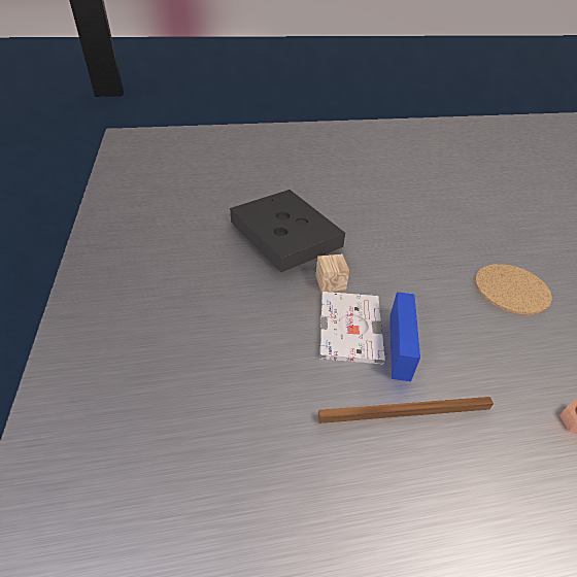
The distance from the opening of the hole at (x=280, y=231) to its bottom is 0.9 cm.
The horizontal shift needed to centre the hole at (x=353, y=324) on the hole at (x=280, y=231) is 19.5 cm.
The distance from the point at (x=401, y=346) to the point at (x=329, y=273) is 15.0 cm.
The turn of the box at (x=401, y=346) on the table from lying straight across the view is 81 deg.
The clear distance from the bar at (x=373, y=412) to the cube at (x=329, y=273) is 18.8 cm.
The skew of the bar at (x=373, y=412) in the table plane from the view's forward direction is 82 deg.
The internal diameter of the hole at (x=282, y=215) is 2.3 cm.
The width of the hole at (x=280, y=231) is 2.2 cm.
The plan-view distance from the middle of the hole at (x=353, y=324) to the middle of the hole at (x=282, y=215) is 23.3 cm.
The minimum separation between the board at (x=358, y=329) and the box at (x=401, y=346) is 0.8 cm.
